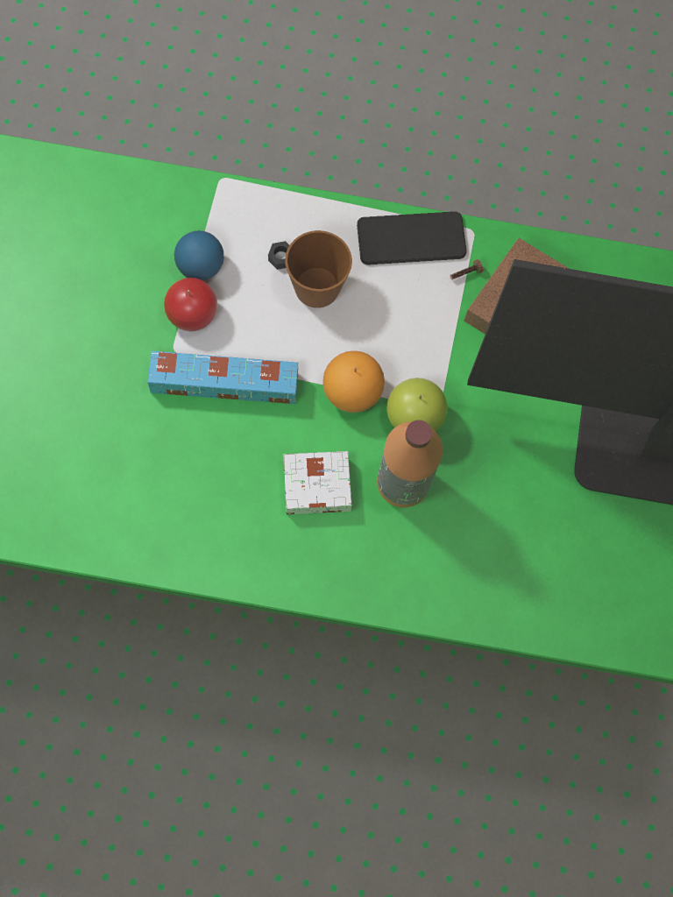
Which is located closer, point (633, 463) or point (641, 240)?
point (633, 463)

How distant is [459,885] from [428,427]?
3.573 ft

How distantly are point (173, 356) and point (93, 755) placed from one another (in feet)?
3.033

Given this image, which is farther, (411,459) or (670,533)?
(670,533)

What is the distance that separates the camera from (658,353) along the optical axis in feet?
4.581

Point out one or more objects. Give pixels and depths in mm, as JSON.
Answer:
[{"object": "bolt", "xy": [471, 269], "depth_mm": 1714}, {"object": "cup", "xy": [318, 267], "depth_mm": 1714}]

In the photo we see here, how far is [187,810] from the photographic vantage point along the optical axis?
2.207m

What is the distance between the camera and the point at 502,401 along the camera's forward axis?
167.0cm

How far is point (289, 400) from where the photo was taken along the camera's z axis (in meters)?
1.645

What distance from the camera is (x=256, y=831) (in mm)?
2201

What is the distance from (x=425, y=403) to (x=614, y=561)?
317 millimetres

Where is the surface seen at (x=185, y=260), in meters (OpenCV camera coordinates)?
(-0.199, -0.248, 1.653)

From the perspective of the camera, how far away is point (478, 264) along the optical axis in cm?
171.0

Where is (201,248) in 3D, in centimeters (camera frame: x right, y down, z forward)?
(-17.7, -26.3, 164.8)

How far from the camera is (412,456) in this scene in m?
1.464

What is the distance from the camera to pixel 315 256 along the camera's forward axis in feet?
5.547

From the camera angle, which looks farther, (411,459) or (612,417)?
(612,417)

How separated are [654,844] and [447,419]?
1018 mm
